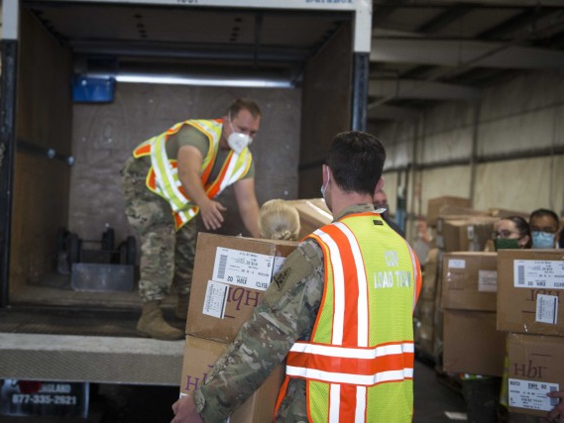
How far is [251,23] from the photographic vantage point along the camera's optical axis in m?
4.57

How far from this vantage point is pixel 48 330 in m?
3.32

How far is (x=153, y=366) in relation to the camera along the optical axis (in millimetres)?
2990

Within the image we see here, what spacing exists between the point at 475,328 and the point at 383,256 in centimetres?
199

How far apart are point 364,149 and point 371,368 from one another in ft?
2.05

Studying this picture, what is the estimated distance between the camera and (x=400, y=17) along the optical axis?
10.5 m

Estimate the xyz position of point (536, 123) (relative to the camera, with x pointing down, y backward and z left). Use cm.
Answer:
(-163, -1211, -471)

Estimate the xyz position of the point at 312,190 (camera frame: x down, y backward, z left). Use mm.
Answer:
(-155, -4860, -228)

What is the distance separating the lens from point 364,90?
150 inches

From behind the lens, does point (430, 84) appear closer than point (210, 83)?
No

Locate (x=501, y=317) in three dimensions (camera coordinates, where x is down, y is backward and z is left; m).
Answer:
(0.49, -3.02, -1.01)

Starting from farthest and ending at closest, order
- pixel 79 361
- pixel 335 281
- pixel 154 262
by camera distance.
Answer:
pixel 154 262 > pixel 79 361 > pixel 335 281

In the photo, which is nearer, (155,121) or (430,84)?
(155,121)

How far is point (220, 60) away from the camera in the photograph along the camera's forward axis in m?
5.43

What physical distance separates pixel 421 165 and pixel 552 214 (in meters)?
14.0

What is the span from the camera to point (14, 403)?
3.07 m

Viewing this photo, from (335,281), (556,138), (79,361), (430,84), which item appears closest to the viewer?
(335,281)

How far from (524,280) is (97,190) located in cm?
368

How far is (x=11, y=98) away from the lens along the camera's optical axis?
370 centimetres

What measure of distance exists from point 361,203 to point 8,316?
2426mm

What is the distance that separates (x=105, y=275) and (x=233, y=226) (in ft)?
4.19

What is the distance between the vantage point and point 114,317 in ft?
12.5

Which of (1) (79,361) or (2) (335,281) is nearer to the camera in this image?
(2) (335,281)
